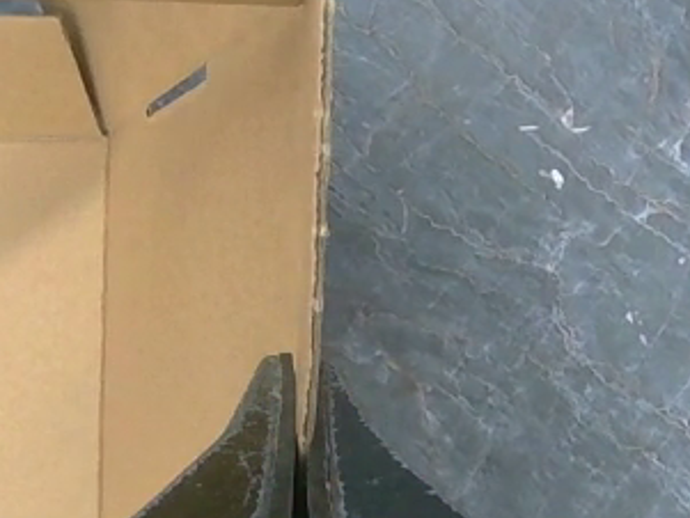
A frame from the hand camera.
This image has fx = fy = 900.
Estimate the distance from the camera to the surface at (285, 418).
Options: 8 inches | 3 inches | 5 inches
-> 5 inches
Quick one: depth of the surface at (633, 248)?
Options: 29 inches | 7 inches | 15 inches | 59 inches
-> 15 inches
What distance separates the surface at (409, 402) from the surface at (267, 432)?
Options: 17 inches | 10 inches | 30 inches | 52 inches
-> 10 inches
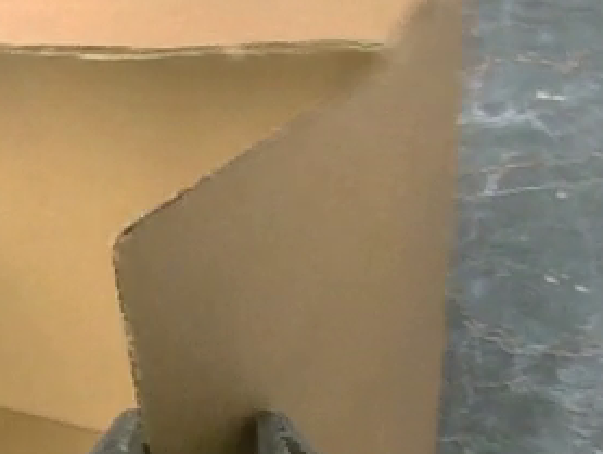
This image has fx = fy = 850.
Estimate the distance from the camera to the surface at (387, 342).
Options: 1 inch | 8 inches | 4 inches | 2 inches
-> 8 inches
Quick one: depth of the surface at (14, 103)?
Options: 20 inches | 9 inches
-> 9 inches
What distance separates the surface at (547, 303) from the surface at (14, 103)?
Options: 7 inches | 3 inches
-> 7 inches
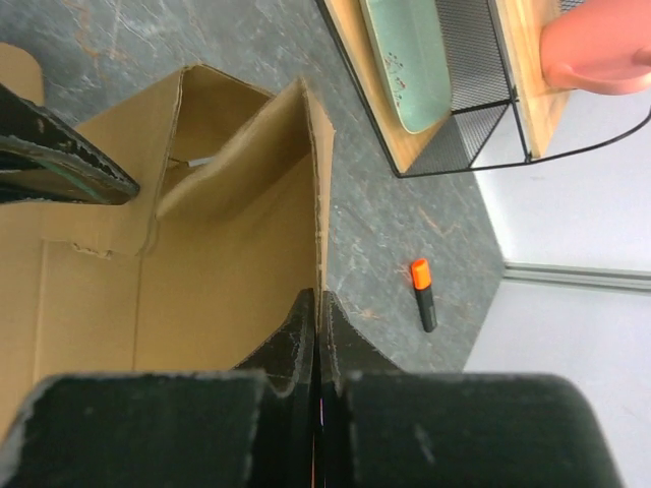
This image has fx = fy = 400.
Estimate the distance from the camera to the surface at (316, 72).
Options: 11 inches | 16 inches | 8 inches | 22 inches
-> 16 inches
Quick one: depth of the surface at (344, 97)?
Options: 24 inches | 8 inches | 12 inches | 17 inches
-> 17 inches
What distance separates the surface at (560, 365) from the surface at (574, 298)?
Options: 3 inches | 6 inches
-> 6 inches
